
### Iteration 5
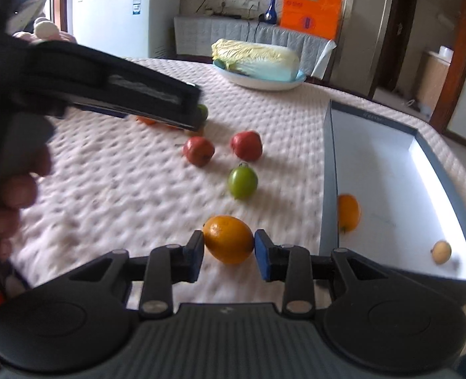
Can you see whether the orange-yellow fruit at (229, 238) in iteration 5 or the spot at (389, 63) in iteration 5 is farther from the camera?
The spot at (389, 63) in iteration 5

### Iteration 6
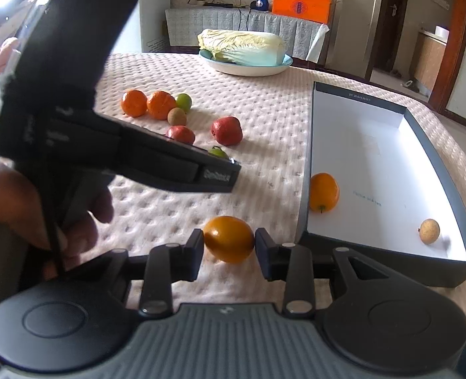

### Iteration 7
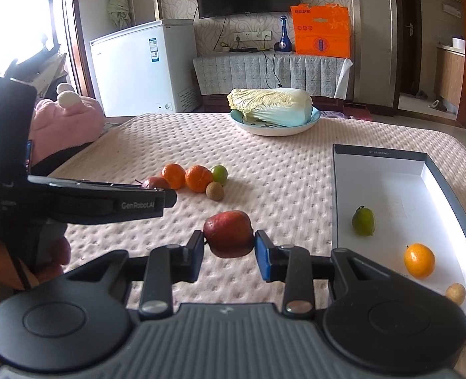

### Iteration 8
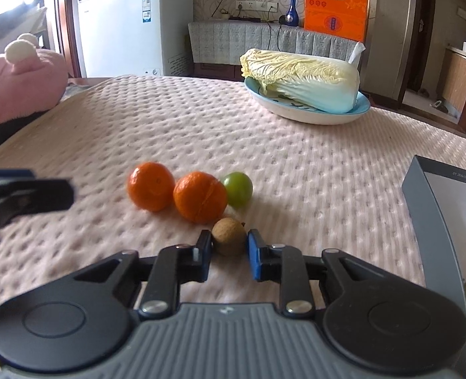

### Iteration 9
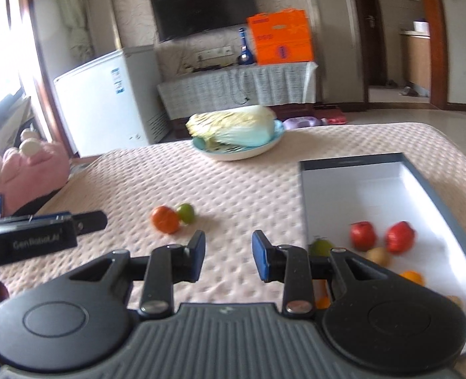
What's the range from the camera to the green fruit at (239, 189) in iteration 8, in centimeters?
Approx. 19.0 centimetres

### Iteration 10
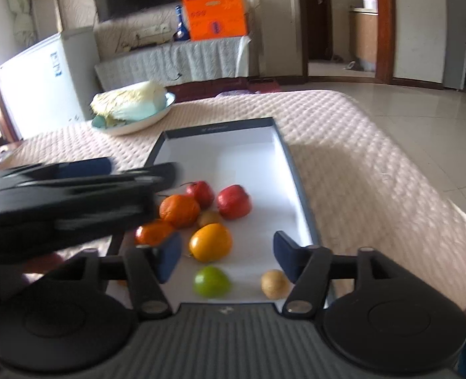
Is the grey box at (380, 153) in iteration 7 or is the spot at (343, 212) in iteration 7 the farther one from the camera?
The grey box at (380, 153) in iteration 7
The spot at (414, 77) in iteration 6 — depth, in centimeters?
Approx. 239.3 centimetres
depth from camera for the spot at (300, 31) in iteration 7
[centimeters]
Approx. 142.1 centimetres
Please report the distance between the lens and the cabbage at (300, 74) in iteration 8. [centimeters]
Approx. 31.8 centimetres
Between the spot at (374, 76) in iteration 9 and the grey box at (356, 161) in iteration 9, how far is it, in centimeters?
Approx. 331.7 centimetres
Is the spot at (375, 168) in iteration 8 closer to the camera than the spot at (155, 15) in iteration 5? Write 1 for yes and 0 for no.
1
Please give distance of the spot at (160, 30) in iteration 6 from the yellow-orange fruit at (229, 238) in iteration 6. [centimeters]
Approx. 212.9 centimetres
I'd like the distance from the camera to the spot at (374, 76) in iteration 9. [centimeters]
Approx. 271.5 centimetres
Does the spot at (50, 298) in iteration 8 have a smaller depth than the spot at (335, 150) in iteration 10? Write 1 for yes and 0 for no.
1
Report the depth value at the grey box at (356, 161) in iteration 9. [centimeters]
Approx. 33.4 centimetres
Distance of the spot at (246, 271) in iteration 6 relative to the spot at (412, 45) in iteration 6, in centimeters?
Approx. 380.4 centimetres
